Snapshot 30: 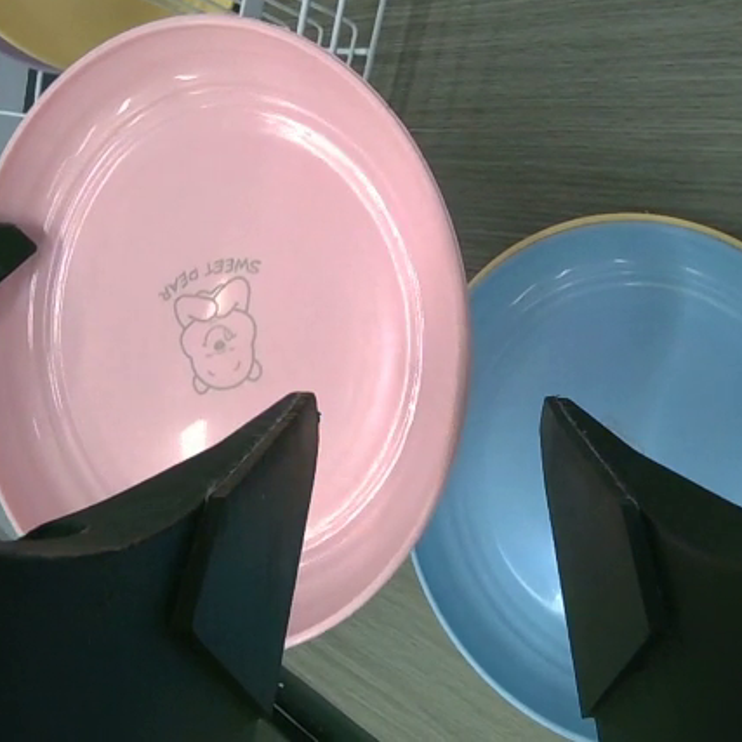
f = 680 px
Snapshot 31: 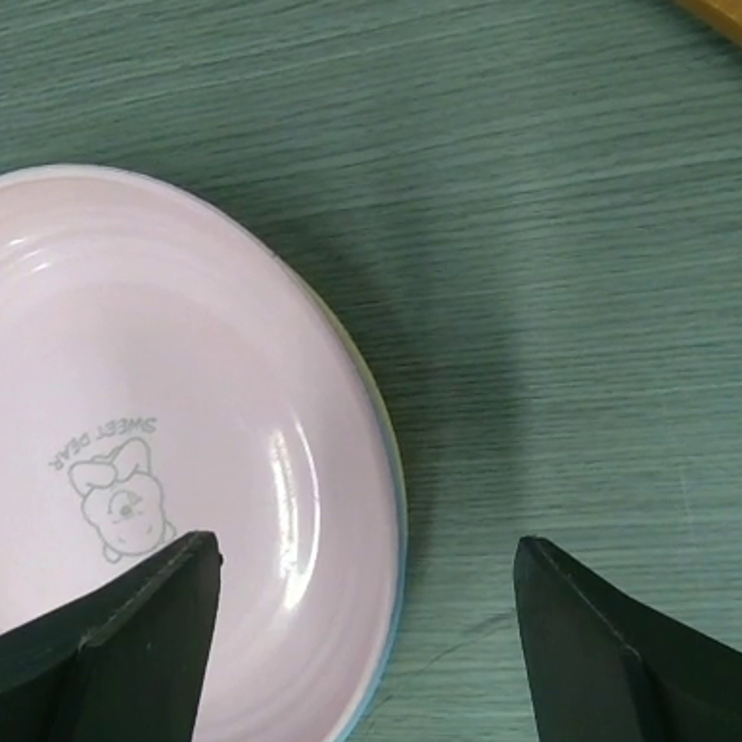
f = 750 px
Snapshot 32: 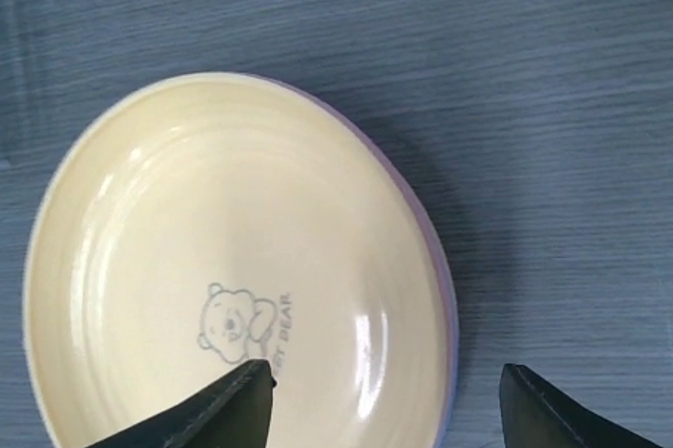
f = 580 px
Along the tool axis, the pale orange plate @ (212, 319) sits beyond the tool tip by 7.7cm.
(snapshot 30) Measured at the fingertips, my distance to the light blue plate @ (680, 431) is 15.6cm.
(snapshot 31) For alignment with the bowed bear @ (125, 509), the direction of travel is left.
